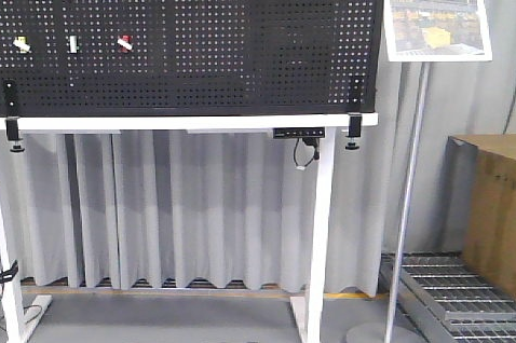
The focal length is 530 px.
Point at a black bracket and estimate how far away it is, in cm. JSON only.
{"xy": [12, 103], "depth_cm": 134.7}
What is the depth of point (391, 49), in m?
1.42
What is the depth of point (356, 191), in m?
2.07
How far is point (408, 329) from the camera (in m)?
1.96
